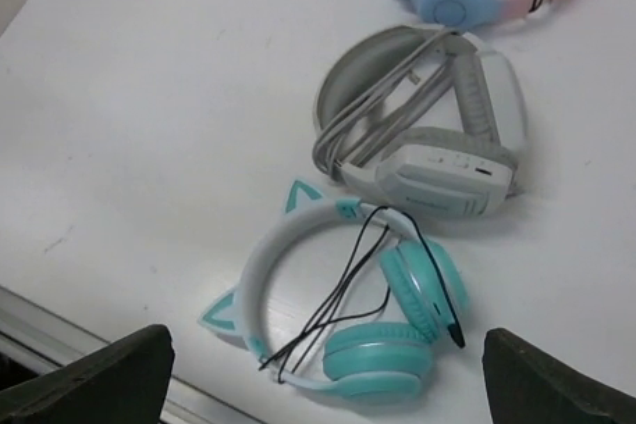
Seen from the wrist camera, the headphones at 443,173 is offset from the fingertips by 3 inches right.
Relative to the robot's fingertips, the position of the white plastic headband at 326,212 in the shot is higher.
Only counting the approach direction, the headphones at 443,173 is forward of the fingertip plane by 10 inches.
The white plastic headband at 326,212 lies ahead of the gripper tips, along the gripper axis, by 12 inches.
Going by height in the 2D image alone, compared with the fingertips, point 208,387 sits lower.
